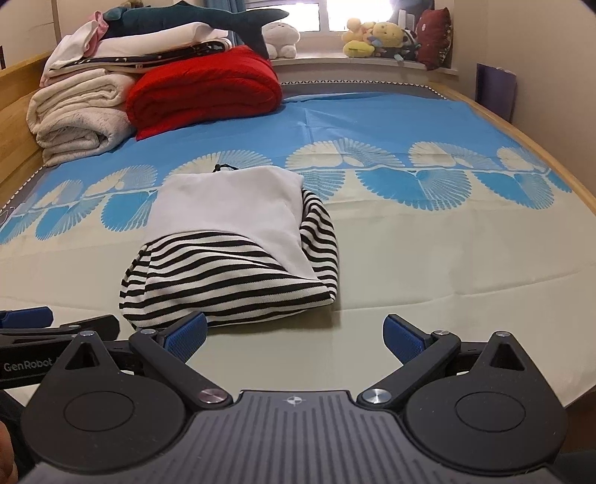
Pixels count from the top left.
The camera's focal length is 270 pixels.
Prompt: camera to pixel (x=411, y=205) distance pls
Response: 17.6in.

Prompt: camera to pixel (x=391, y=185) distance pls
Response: 19.7in.

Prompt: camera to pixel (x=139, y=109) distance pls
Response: 30.8in.

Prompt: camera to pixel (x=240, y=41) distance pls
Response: 34.5in.

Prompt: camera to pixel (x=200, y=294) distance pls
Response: 10.9in.

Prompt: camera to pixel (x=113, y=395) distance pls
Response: 1.9in.

